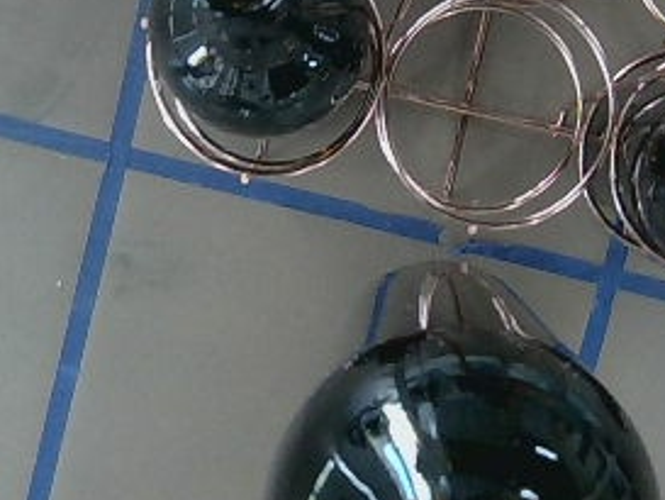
**Estimate the distance from the camera to the bottle at (459, 498). [metres]**
0.173 meters.

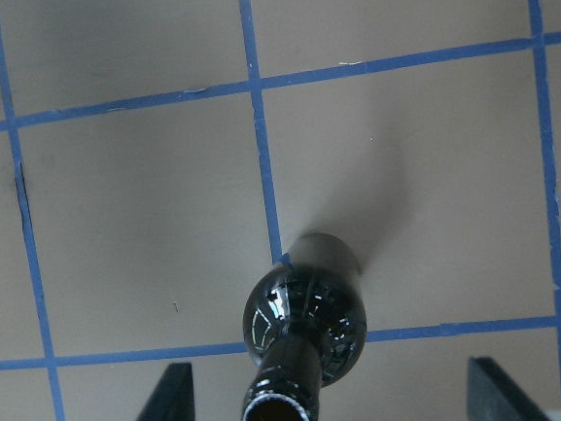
**Estimate the distance from the camera to the bottle at (306, 310). [metres]**
0.235 meters.

